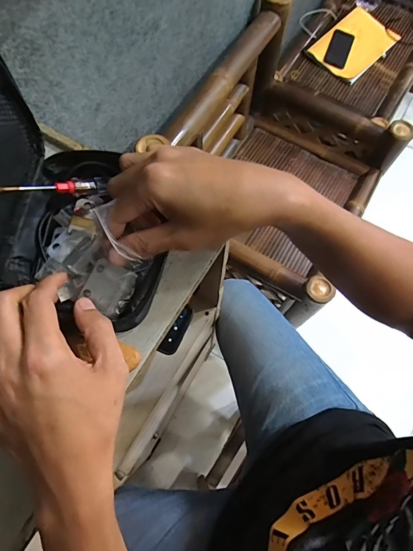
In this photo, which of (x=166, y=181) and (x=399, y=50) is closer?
(x=166, y=181)

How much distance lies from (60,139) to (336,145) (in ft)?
3.331

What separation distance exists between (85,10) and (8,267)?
0.397 metres

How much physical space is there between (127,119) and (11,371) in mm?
575

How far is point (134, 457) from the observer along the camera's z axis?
2.589 ft

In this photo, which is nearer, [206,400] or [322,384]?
[322,384]

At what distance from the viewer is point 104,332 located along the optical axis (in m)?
0.267

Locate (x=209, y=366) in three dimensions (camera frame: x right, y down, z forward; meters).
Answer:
(0.012, 0.311, 1.182)

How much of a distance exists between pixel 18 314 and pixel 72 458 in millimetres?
107

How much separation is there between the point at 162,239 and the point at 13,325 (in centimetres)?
12.4

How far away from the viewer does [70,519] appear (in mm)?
229

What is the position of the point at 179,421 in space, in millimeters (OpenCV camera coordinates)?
(-90, 481, 1137)

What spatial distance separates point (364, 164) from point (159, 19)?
0.741m

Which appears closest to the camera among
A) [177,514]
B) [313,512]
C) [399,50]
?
[313,512]

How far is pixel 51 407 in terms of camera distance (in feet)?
0.745

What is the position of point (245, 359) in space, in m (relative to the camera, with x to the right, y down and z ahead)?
(0.074, 0.161, 0.660)

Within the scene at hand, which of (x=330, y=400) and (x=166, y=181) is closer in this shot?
(x=166, y=181)

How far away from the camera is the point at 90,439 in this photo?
237 millimetres

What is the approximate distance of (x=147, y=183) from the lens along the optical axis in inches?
9.87

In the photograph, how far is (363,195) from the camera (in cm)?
103.9

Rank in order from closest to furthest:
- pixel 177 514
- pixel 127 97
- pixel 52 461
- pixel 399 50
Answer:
pixel 52 461, pixel 177 514, pixel 127 97, pixel 399 50

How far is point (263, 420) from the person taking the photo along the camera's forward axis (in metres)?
0.590

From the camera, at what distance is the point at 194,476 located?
107.6 centimetres
